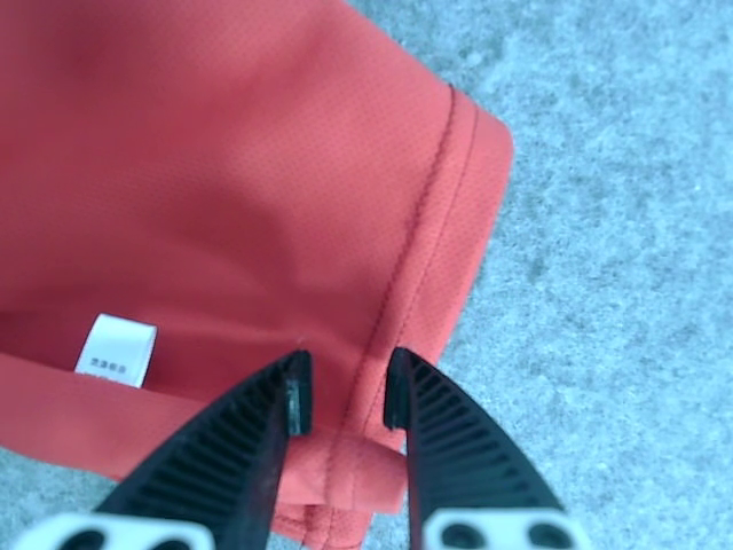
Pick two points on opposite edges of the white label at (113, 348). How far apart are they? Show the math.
Actual span ≈ 1.7 cm
Edge pixels: (84, 341), (150, 357)
Span in the image = sqrt((150 - 84)^2 + (357 - 341)^2) = 68 px
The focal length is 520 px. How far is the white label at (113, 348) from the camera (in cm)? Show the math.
Depth = focal length * actual span / span in the image = 520 * 1.7 / 68 = 13.0 cm
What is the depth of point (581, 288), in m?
0.153
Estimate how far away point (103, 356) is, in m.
0.132
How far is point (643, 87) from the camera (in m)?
0.144
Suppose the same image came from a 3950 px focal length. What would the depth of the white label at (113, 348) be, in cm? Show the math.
Depth = focal length * actual span / span in the image = 3950 * 1.7 / 68 = 98.8 cm
